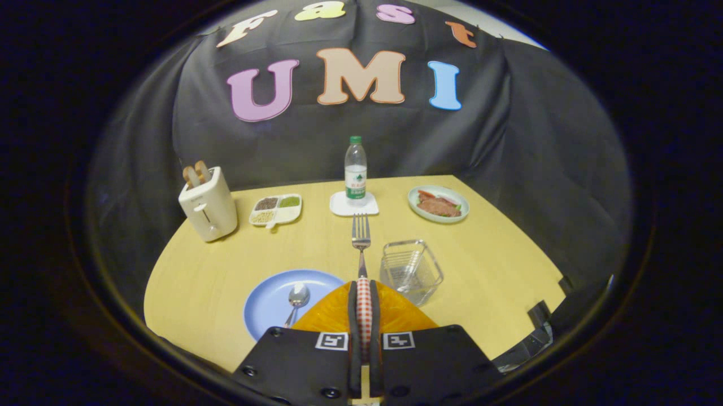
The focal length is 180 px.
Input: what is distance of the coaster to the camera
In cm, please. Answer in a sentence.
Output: The range from the camera to the coaster is 52.7 centimeters.
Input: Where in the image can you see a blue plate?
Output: 270,302
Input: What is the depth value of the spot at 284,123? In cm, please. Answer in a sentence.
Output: By my estimate, the spot at 284,123 is 57.9 centimeters from the camera.
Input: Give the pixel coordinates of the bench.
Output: I don't see any bench in this image.
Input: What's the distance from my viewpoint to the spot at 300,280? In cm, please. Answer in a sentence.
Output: The spot at 300,280 appears at a camera distance of 30.0 centimeters.
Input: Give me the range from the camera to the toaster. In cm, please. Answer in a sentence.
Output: The toaster appears at a camera distance of 32.4 centimeters.
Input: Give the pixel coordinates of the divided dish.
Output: 277,210
